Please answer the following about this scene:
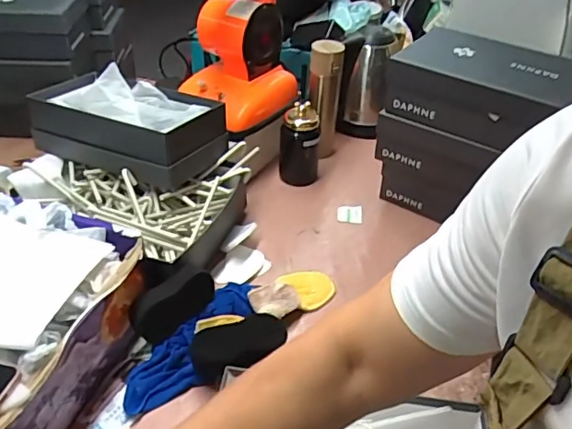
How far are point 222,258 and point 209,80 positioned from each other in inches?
13.27

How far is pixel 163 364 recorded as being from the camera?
69.5 cm

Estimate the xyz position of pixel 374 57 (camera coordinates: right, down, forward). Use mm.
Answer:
(193, -342, 1136)

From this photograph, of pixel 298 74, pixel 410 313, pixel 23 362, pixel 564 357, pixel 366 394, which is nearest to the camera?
pixel 564 357

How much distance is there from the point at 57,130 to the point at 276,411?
637mm

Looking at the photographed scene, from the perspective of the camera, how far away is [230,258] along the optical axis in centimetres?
86.3

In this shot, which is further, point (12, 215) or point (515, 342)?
point (12, 215)

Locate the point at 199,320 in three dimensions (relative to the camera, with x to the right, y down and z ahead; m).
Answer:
(-0.119, 0.147, 0.718)

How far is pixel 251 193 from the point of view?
1000 mm

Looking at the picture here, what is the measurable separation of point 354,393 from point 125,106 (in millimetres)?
583

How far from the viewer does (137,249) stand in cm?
68.5

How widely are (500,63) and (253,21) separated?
1.401ft

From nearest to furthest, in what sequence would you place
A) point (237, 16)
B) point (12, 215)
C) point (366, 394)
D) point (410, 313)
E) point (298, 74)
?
point (410, 313)
point (366, 394)
point (12, 215)
point (237, 16)
point (298, 74)

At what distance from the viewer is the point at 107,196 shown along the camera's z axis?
2.727 ft

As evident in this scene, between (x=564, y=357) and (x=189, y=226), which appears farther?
(x=189, y=226)

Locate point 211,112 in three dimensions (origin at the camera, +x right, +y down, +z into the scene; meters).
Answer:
(-0.120, -0.164, 0.837)

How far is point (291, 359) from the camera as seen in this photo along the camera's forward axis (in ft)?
1.353

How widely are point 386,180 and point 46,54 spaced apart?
69.1 cm

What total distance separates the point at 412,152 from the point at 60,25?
0.700m

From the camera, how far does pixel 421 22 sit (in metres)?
1.388

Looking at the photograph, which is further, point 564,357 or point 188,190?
point 188,190

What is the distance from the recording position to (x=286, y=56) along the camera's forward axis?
1.189m

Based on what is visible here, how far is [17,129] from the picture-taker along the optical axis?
1119 millimetres
